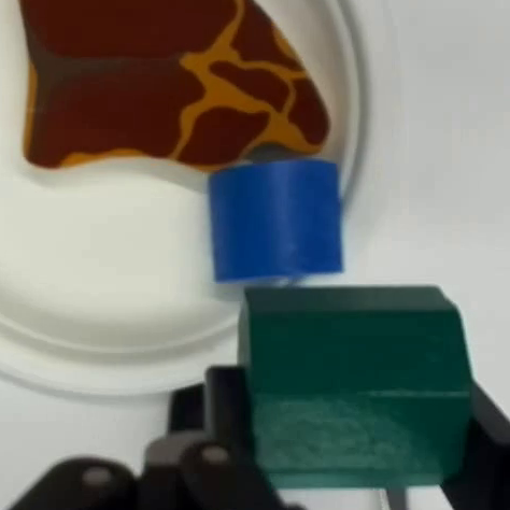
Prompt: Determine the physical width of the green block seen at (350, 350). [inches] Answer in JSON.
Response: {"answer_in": 1.6}

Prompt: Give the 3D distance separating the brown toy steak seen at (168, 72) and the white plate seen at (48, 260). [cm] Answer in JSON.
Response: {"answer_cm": 6.3}

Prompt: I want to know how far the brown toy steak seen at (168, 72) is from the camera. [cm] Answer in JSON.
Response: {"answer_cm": 20.7}

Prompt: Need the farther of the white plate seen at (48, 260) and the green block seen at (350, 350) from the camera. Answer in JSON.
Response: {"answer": "white plate"}

